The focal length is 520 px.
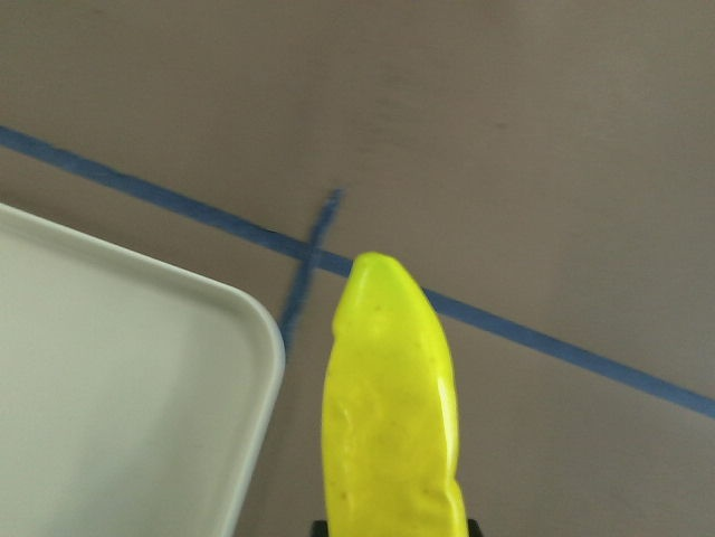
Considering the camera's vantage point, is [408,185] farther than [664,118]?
No

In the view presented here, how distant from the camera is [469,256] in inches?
11.08

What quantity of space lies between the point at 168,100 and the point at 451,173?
156mm

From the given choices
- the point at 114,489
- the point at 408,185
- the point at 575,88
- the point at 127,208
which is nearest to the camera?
the point at 114,489

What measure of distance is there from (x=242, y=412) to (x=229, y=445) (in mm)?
16

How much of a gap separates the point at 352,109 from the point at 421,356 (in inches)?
7.64

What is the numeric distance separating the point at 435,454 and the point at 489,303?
17.1 cm

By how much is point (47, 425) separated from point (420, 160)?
0.740 feet

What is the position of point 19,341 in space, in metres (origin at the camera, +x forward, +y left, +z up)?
(0.241, 0.157, -0.033)

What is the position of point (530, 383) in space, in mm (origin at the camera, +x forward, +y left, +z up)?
(276, -91, -59)

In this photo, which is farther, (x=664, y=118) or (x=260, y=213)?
(x=664, y=118)

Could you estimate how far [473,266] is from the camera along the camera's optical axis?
28.1 cm

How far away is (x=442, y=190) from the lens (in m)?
0.285

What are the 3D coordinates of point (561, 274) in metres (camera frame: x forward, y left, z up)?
(0.288, -0.113, -0.002)

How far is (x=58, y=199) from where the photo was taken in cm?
25.5

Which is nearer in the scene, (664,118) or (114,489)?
(114,489)

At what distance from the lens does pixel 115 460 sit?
239 millimetres

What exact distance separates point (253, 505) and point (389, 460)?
0.509 ft

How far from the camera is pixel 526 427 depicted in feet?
0.892

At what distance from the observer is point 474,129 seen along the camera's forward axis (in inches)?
11.55

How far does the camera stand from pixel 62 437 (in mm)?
237

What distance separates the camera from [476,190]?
28.8cm

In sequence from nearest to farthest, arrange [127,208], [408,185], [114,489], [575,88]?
[114,489] < [127,208] < [408,185] < [575,88]
